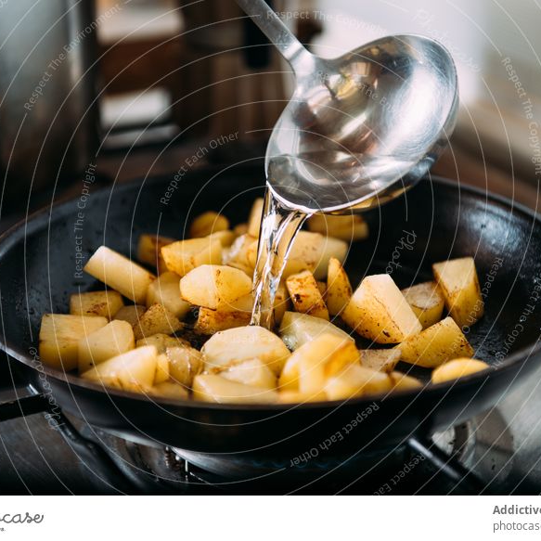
Query: Need depth of the golden brown potato piece located at column 435, row 345 from the camera. Give it in mm. Just the number.
Result: 513
Query: Could you estimate how far the surface at column 102, row 446 is from the camera? Give it in mm. Just the number.
Result: 505
Query: camera to the diced potato located at column 244, row 348 distance pls
Give it in mm. Just the number.
Result: 492
Query: Does the surface at column 461, row 280 sit beyond the 1000mm mark from the camera?
Result: no
Query: How far does the camera sit from the surface at column 100, row 266? Give it in mm. Just the number.
Result: 562
